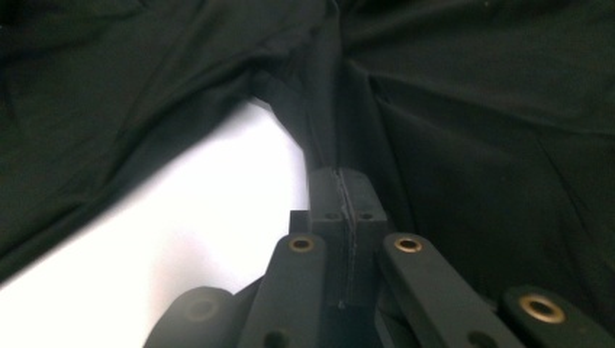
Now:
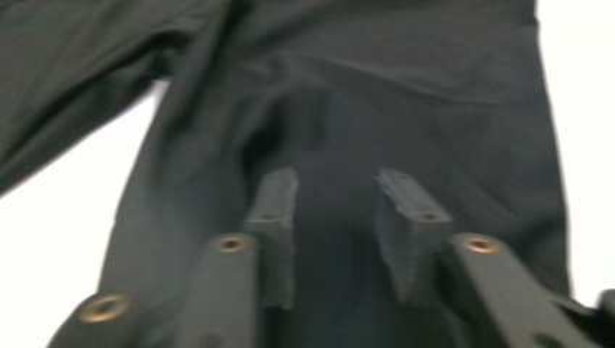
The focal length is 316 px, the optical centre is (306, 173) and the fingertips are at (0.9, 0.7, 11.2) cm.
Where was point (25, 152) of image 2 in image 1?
[126, 170]
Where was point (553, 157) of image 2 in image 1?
out of view
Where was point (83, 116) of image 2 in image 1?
[178, 136]
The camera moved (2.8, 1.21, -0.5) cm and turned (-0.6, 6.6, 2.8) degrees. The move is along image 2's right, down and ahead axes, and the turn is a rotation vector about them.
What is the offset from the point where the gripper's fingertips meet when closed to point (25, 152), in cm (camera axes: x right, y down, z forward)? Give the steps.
Match in image 1: (126, 170)
Lens distortion: small
Without the rotation = (126, 170) rotated by (0.6, -6.6, -2.8) degrees = (74, 177)
Disparity in x = 74 - 25 = 49 px
Pixels from centre = 74 - 306 = -232 px
Depth = (focal length * move right - pixels from centre * move ahead) / disparity = (316 * 2.8 - (-232) * (-0.5)) / 49 = (884.8 - 116) / 49 = 768.8 / 49 = 15.7 cm
Right of the camera = (x - centre x) * depth / focal length = (25 - 306) * 15.7 / 316 = -14.0 cm
Down from the camera = (y - centre y) * depth / focal length = (152 - 173) * 15.7 / 316 = -1.0 cm
From the fingertips = (right, down, depth) - fingertips = (-14.0, -1.0, 15.7) - (0.9, 0.7, 11.2) = (-14.9, -1.7, 4.5) cm
Between the fingers? no
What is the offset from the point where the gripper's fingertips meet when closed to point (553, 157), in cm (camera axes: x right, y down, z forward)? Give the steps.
Match in image 1: out of view, so can't triangulate
Depth: about 14.5 cm
Right of the camera = (x - centre x) * depth / focal length = (553 - 306) * 14.5 / 316 = 11.3 cm
Down from the camera = (y - centre y) * depth / focal length = (157 - 173) * 14.5 / 316 = -0.7 cm
From the fingertips = (right, down, depth) - fingertips = (11.3, -0.7, 14.5) - (0.9, 0.7, 11.2) = (10.4, -1.4, 3.3) cm
Between the fingers? no
